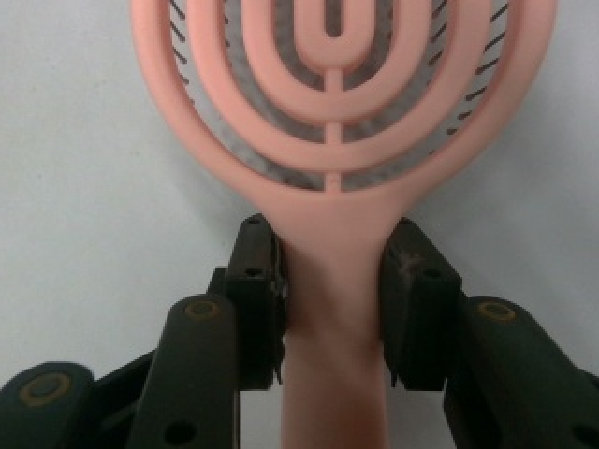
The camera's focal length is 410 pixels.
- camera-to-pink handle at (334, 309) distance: 7 centimeters
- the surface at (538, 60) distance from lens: 6 centimeters
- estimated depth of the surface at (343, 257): 7 centimeters
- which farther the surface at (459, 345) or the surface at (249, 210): the surface at (249, 210)
